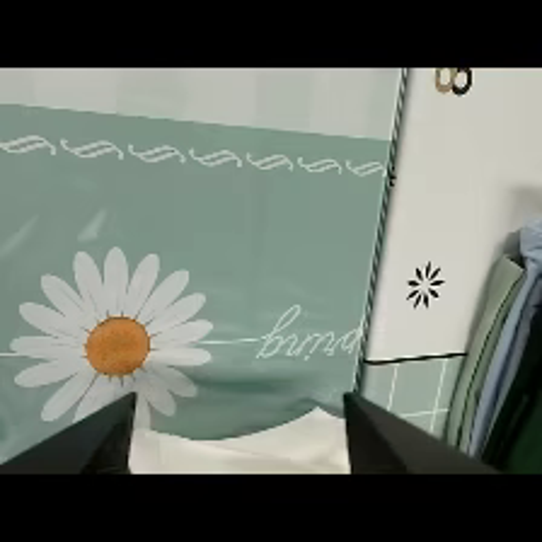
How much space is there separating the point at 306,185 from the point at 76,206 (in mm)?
144

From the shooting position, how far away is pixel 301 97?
33.9 centimetres

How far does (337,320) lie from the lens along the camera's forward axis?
0.40m

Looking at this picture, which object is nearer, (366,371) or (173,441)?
(173,441)

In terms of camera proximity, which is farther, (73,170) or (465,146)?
(465,146)

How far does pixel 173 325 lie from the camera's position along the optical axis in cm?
34.8

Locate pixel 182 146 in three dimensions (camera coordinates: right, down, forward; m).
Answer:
(-0.030, -0.090, 0.319)

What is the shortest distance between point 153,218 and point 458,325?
25.3cm

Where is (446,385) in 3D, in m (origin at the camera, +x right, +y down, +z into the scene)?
(0.169, 0.067, 0.445)

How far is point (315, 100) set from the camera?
0.34 metres

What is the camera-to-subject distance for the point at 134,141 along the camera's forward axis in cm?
30.8

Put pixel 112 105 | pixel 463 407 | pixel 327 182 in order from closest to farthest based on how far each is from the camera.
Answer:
pixel 112 105, pixel 327 182, pixel 463 407

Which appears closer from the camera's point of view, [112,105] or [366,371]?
[112,105]

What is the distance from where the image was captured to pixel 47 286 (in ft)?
1.02

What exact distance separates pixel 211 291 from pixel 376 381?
0.15 m

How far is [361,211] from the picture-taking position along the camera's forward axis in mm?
378

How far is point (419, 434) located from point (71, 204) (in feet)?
0.73

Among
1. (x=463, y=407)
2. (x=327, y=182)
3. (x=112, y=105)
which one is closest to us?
(x=112, y=105)

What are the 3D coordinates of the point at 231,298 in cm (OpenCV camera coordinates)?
(-0.3, -0.2, 35.9)

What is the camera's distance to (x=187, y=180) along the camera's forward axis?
326mm

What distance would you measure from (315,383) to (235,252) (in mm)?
121

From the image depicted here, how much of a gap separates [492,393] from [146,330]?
0.915 ft

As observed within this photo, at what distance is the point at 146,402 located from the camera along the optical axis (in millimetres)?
356
